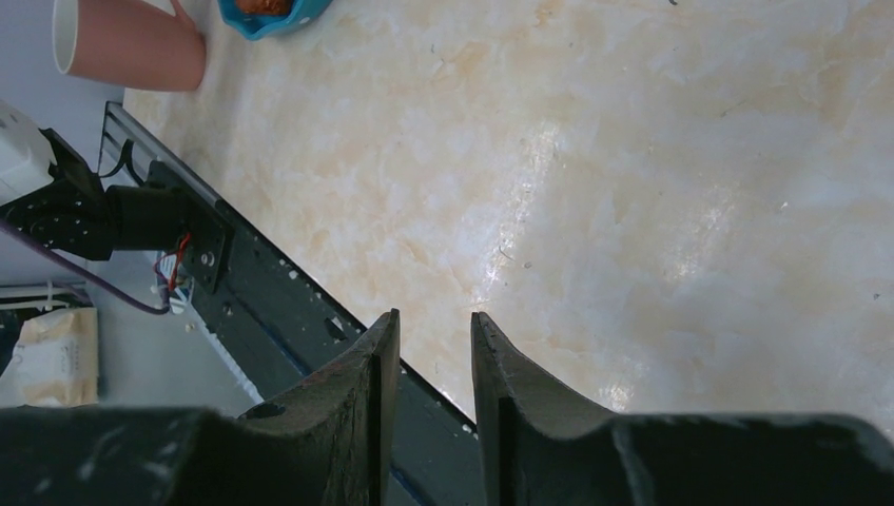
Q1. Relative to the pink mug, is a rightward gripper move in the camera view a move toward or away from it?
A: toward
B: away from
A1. B

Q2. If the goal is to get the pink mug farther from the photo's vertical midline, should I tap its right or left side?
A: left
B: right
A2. B

